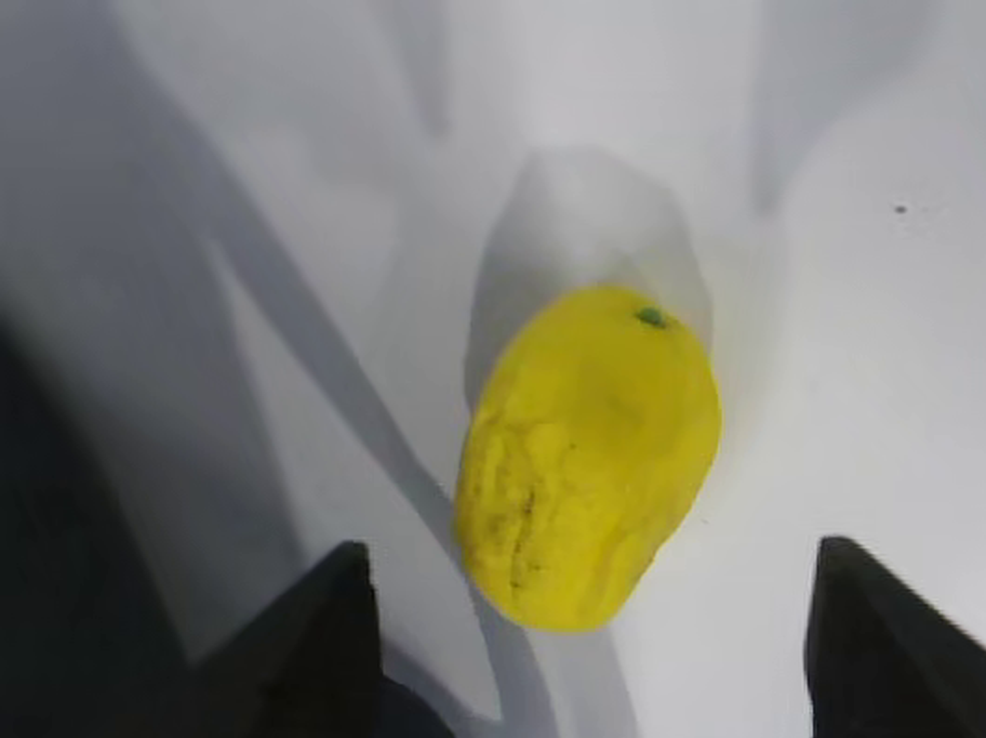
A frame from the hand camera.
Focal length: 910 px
Depth reading at the lemon near [588, 452]?
0.163 metres
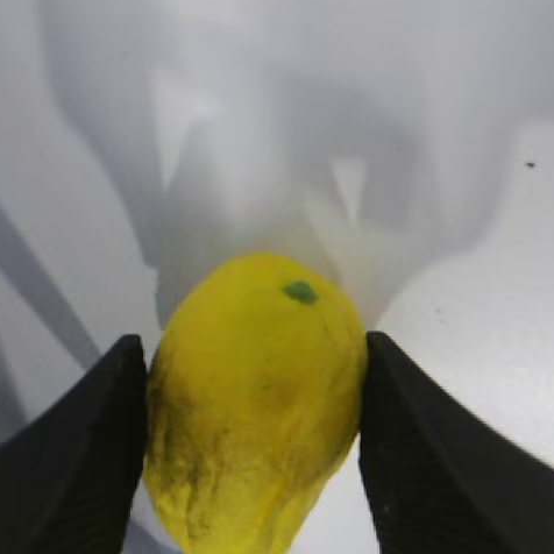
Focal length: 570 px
Depth reading at the lemon near [254, 392]?
0.106 metres
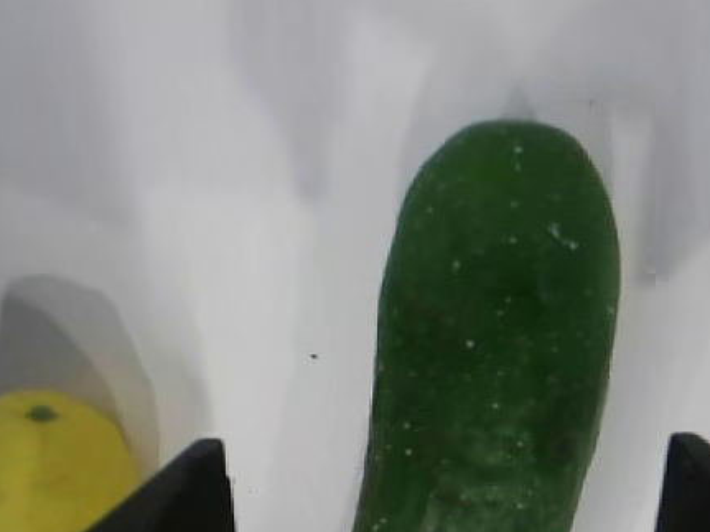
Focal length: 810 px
Depth reading at the lemon?
0.167 metres
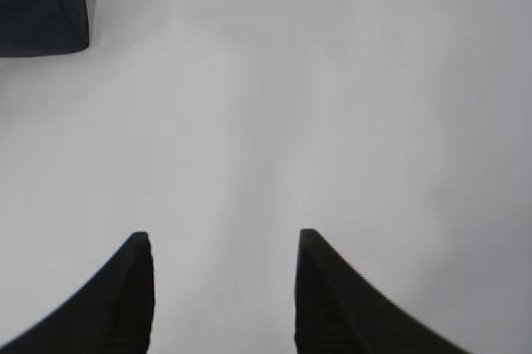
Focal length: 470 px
Depth reading at the bag near [4, 4]?
0.405 metres
